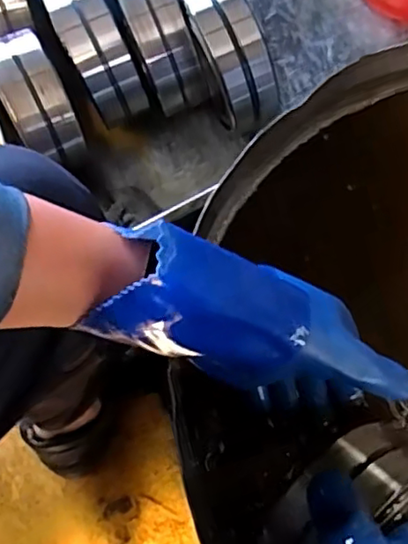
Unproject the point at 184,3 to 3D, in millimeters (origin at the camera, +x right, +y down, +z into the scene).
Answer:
(-18, -271, 620)

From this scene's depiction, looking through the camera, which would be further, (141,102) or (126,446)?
(126,446)

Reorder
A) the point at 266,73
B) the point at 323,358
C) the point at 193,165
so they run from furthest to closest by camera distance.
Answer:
the point at 193,165 > the point at 266,73 > the point at 323,358

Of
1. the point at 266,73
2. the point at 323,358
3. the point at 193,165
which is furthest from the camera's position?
the point at 193,165

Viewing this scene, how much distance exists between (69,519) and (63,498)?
0.085 ft

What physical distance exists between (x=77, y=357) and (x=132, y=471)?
1.191 ft

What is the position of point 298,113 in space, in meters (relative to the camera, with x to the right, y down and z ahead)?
(0.077, -0.129, 0.486)

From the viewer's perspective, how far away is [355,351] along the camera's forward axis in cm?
36.3

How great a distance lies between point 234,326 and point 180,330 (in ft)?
0.097

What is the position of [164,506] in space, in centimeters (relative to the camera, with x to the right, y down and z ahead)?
(-4.7, 28.8, 74.5)

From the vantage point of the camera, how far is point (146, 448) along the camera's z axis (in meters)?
0.757

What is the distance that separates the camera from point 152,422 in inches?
29.90

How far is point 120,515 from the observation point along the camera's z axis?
748 mm

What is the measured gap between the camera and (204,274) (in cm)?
29.9

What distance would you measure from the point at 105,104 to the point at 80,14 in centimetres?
9.2

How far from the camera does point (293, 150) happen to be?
1.726 ft

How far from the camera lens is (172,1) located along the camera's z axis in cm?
64.3

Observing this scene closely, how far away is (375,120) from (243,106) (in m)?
0.168

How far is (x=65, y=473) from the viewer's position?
0.733 metres

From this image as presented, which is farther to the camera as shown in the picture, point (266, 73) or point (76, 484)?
point (76, 484)

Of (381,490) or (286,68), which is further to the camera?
(286,68)

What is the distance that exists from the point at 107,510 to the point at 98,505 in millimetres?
12

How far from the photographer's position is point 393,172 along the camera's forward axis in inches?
20.08
